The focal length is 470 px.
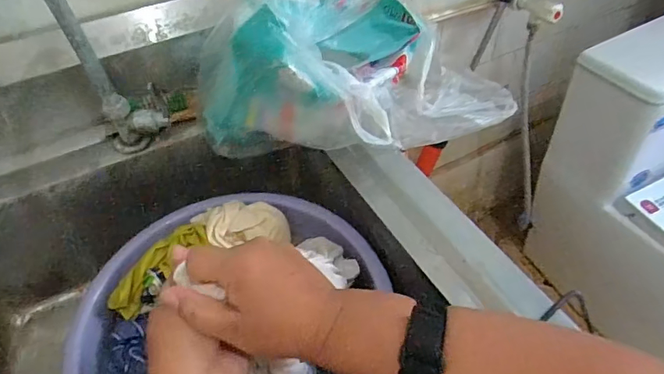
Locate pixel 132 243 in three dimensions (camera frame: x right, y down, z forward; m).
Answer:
(-0.232, 0.066, 0.538)

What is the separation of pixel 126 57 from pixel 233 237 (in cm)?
24.7

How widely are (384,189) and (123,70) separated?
1.100 feet

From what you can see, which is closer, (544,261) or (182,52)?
(182,52)

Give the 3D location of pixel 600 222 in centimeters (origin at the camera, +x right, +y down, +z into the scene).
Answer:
(52.1, 6.9, 94.1)

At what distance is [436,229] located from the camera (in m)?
0.47

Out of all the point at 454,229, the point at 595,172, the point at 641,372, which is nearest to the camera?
the point at 641,372

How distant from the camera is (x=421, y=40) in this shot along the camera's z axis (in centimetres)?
57.5

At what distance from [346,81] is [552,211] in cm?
75.2

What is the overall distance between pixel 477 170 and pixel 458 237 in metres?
0.73

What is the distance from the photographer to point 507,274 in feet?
1.45

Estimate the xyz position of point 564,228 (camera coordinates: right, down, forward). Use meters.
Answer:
(0.499, 0.088, 1.038)

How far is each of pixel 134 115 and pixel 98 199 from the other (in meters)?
0.11

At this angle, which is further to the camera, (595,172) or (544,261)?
(544,261)

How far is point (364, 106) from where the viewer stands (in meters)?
0.50

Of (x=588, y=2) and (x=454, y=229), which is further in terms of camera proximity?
(x=588, y=2)

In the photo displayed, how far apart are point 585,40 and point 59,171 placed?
1087mm

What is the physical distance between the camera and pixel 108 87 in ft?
1.68

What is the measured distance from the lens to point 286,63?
1.436ft

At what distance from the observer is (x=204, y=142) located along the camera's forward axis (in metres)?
0.60

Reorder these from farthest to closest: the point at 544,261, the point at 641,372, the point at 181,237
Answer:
the point at 544,261 > the point at 181,237 > the point at 641,372

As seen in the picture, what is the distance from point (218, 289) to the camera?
0.34 m

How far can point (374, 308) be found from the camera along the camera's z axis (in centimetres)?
32.8
